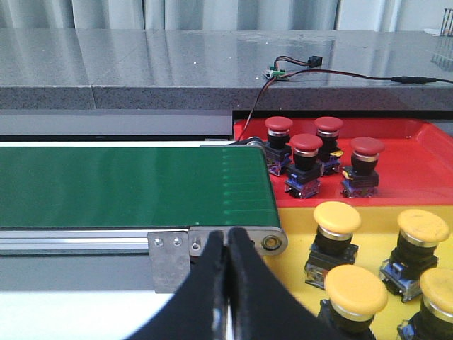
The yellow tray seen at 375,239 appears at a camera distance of 0.375 m.
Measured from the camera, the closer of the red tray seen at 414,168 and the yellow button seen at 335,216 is the yellow button.
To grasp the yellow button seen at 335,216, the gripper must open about 0.036 m.
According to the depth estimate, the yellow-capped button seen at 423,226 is 0.279 m from the camera.
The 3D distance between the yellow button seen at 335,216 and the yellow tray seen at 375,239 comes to 0.120 m.
